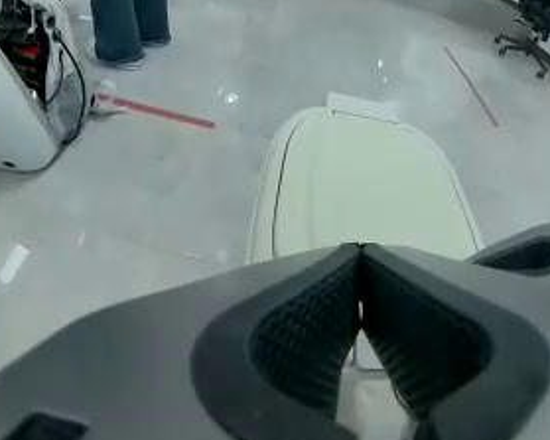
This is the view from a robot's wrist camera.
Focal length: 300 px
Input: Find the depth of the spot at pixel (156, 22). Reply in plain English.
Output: Estimated at 38.4 inches.
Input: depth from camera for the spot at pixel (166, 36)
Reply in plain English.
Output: 41.3 inches from the camera.
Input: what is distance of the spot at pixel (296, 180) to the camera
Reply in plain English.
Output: I'd say 10.6 inches.
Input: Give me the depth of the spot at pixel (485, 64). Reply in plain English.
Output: 57.4 inches, roughly.
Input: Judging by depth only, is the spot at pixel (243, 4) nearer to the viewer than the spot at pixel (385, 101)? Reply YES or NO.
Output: NO.
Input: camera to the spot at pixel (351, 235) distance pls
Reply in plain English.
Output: That's 9.6 inches.
